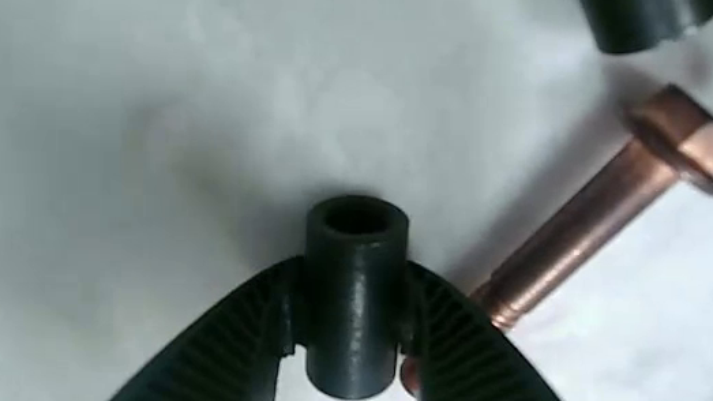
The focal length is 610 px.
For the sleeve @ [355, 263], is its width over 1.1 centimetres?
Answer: yep
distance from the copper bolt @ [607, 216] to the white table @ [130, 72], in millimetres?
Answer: roughly 107 millimetres
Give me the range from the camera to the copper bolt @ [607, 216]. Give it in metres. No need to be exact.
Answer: roughly 0.13 metres
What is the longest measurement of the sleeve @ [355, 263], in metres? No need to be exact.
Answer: roughly 0.04 metres
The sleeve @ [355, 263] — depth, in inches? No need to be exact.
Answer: roughly 5 inches
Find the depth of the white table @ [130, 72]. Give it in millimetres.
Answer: roughly 136 millimetres
